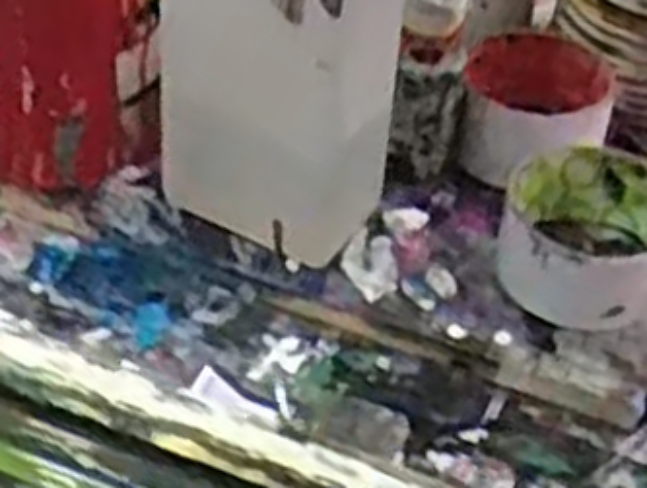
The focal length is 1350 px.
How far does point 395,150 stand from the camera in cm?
68.4

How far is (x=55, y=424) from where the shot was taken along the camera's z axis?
0.545 meters

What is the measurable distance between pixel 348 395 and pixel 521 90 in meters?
0.211

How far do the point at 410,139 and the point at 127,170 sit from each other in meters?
0.145

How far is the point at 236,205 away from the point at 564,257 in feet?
0.512

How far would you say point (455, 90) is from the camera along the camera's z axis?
654 millimetres

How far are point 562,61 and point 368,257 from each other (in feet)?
0.522

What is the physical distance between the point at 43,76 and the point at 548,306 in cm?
25.6

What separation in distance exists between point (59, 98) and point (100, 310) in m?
0.102

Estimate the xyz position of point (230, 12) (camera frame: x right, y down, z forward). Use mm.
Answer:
(-39, -97, 566)

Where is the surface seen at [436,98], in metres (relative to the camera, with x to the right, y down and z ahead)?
(0.055, -0.071, 0.659)

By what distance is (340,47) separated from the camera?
0.553 metres

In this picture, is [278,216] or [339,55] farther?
[278,216]

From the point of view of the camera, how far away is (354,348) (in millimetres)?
619

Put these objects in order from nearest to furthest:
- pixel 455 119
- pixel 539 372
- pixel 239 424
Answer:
pixel 239 424, pixel 539 372, pixel 455 119

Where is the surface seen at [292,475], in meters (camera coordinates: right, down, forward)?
(-0.012, 0.089, 0.518)

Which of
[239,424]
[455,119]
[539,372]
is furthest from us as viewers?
[455,119]

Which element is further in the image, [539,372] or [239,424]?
[539,372]

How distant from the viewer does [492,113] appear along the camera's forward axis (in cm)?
66.4

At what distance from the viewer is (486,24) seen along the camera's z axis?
761mm

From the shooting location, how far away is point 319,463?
0.520 meters

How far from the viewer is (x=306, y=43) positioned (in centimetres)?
55.7

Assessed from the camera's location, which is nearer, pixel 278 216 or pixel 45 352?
pixel 45 352
